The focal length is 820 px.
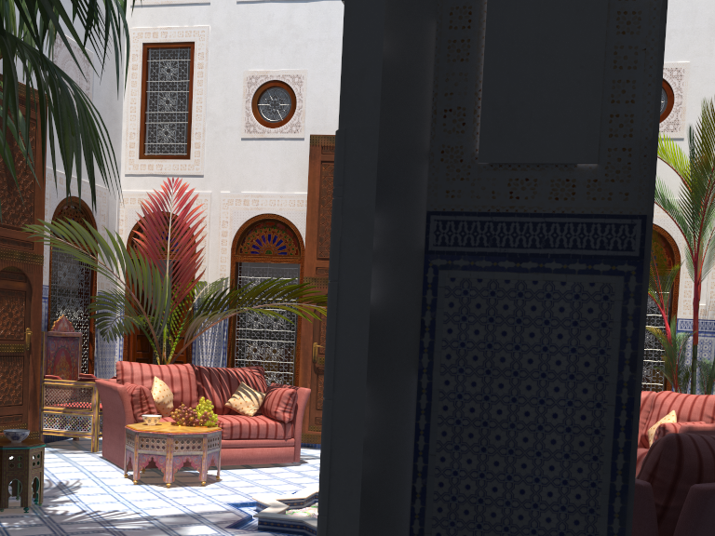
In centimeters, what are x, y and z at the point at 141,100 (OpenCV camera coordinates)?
(-182, -139, 730)

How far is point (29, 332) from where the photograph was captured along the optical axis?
5.81 m

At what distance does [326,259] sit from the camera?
6659 mm

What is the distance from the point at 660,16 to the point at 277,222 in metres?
5.31

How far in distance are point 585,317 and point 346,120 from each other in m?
0.65

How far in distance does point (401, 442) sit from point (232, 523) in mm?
2224

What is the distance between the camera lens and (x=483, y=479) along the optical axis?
176 centimetres

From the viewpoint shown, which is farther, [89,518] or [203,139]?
[203,139]

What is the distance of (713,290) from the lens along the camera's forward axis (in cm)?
598

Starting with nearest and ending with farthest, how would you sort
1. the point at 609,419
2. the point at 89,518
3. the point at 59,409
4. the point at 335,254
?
the point at 335,254 < the point at 609,419 < the point at 89,518 < the point at 59,409

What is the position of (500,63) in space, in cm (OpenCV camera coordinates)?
(31, -44, 184)

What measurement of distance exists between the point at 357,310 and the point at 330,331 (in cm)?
7

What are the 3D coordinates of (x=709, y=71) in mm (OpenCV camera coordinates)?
(2595, -1435, 6164)

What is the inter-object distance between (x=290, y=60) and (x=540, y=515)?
580 cm

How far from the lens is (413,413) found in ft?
6.00

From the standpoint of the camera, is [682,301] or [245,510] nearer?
[245,510]

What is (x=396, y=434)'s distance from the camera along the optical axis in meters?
1.83

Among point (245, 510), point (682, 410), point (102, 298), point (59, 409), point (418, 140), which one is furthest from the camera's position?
point (102, 298)

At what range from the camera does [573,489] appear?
171 centimetres

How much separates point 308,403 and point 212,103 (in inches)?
104

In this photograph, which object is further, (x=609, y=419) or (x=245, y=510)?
(x=245, y=510)

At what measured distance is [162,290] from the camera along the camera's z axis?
589 cm

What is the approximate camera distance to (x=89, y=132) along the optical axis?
2.87 metres
